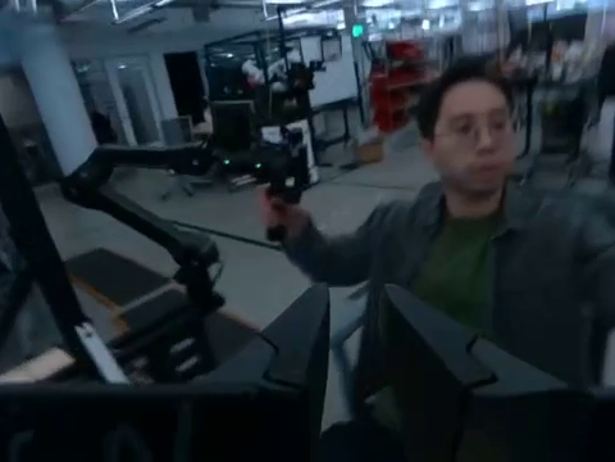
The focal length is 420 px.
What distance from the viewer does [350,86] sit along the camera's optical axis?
5441 mm

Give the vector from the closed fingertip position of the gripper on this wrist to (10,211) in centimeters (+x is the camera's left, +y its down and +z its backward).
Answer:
(44.6, -4.9, -50.8)

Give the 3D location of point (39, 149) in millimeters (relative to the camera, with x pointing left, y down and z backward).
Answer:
(3059, -927, -4832)

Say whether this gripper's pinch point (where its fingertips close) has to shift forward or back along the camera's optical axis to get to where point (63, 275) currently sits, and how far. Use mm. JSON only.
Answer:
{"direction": "forward", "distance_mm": 572}

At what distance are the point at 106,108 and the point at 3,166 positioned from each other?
518.3 cm

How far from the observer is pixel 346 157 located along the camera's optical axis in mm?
5695

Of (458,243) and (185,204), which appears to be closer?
(458,243)

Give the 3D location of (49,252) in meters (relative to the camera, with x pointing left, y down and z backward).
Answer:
(0.403, 0.033, -0.660)

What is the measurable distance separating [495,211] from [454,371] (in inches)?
30.18

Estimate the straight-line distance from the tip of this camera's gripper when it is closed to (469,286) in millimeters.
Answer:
691

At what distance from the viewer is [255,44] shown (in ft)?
17.649

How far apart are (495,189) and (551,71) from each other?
4.027m

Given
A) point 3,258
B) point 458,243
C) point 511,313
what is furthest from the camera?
point 3,258

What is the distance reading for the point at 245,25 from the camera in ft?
17.601

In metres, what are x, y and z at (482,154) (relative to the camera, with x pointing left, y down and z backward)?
(-0.298, -0.130, -0.696)

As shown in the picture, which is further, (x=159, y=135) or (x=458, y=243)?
(x=159, y=135)

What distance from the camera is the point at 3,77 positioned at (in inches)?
179.84

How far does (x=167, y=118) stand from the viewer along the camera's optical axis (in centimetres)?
543.9

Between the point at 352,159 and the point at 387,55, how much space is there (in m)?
1.397

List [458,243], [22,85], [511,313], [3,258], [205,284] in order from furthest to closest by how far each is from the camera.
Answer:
[22,85]
[3,258]
[205,284]
[458,243]
[511,313]

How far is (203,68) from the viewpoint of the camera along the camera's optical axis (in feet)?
17.622

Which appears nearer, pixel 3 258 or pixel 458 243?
pixel 458 243

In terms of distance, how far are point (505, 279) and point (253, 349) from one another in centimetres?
73.6

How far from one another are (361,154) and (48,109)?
3.784m

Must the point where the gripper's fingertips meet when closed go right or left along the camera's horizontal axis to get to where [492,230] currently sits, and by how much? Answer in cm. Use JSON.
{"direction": "right", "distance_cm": 32.2}

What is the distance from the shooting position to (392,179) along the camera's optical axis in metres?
5.042

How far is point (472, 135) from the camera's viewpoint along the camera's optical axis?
69.8cm
